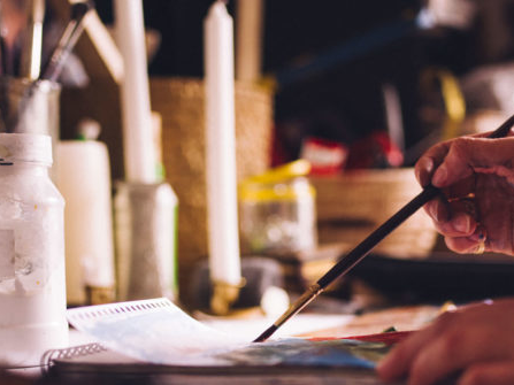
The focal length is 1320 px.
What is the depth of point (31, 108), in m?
1.026
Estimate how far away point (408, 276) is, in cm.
132.3
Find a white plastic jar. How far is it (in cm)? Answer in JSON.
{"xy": [0, 252], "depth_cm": 81.2}
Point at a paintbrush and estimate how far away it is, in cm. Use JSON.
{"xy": [412, 208], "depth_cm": 91.4}
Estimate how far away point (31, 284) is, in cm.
82.3
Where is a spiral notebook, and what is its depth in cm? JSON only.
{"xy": [198, 347], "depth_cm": 81.1}
